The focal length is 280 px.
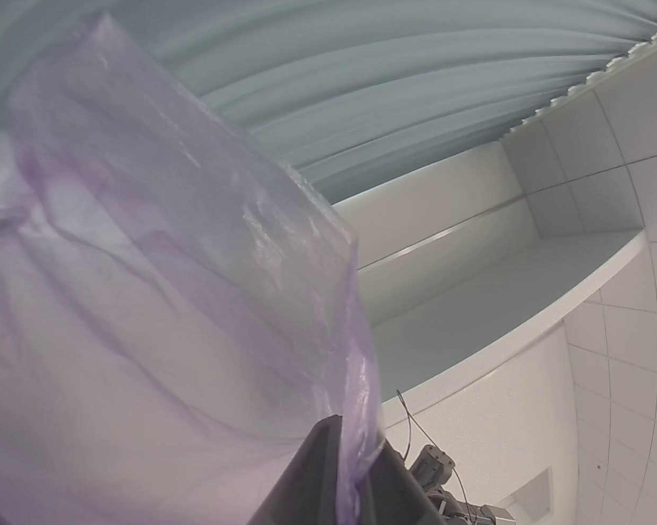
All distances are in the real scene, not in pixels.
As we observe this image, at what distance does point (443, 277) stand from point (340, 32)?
2133 mm

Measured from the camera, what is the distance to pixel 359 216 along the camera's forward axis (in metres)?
2.238

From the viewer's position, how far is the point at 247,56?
0.499m

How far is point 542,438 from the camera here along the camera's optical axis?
2.109 metres

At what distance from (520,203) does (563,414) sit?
91.59 inches

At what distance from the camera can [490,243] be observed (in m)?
2.294

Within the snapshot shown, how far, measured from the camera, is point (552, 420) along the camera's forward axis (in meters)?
2.131

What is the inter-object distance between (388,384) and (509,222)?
1.988m

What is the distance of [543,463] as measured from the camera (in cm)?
211.6

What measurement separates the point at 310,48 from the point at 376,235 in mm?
1802

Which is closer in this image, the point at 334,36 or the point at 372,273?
the point at 334,36

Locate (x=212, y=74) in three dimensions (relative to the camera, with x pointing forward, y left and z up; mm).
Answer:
(498, 248, 402)

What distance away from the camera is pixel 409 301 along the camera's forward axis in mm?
2289

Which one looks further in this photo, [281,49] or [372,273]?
[372,273]

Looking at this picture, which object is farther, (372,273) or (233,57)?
(372,273)

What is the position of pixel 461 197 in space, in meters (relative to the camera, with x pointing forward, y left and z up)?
(2.256, -1.171, 0.583)

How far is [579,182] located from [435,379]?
176.2 cm

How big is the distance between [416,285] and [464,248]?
56.3 centimetres

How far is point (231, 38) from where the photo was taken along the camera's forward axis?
0.456 metres

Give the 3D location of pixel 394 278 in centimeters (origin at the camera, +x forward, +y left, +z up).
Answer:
(227.8, -55.7, -13.4)

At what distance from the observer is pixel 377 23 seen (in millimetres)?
514
